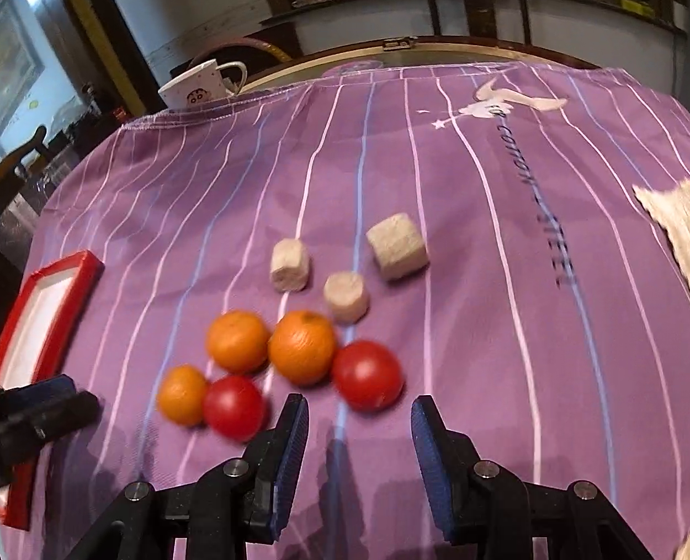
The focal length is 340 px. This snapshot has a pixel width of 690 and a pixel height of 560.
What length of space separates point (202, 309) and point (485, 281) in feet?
0.59

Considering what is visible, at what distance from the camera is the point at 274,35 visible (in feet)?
4.24

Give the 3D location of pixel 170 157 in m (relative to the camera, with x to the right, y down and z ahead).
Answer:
(-0.259, -0.189, 0.437)

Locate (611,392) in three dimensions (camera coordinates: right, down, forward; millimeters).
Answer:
(128, 51, 119)

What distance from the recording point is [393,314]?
0.18 meters

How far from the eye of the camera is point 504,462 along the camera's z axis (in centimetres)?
11.7

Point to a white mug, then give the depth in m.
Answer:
[200,85], 0.411 m

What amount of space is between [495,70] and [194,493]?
0.52 metres

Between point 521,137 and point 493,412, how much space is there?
23.3 centimetres

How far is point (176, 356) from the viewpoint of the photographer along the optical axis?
0.658 ft

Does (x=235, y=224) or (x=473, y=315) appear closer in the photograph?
(x=473, y=315)

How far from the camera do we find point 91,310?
265 millimetres

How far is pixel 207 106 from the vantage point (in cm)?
43.7

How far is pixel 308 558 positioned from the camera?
110 millimetres

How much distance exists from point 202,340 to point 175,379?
4.9 centimetres

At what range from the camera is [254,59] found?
55.23 inches

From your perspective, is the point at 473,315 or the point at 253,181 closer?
the point at 473,315

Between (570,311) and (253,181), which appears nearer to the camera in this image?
(570,311)
